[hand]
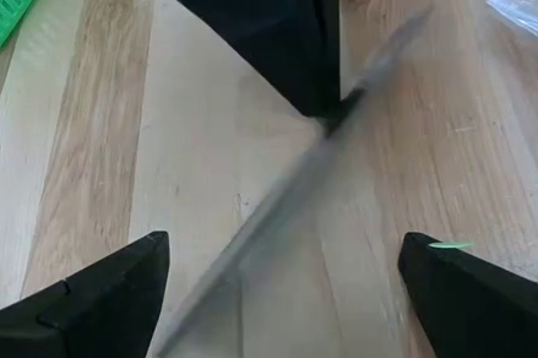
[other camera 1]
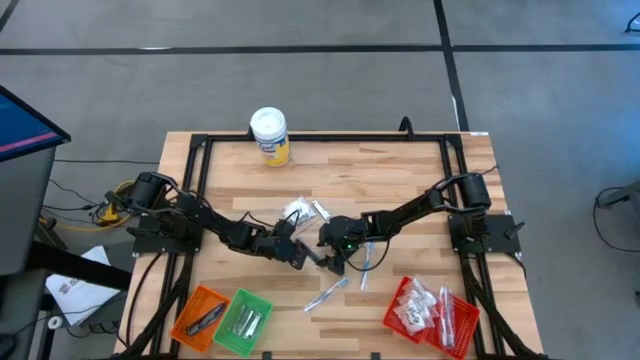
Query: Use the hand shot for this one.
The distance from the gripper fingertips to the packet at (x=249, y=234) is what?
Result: approx. 2.3 cm
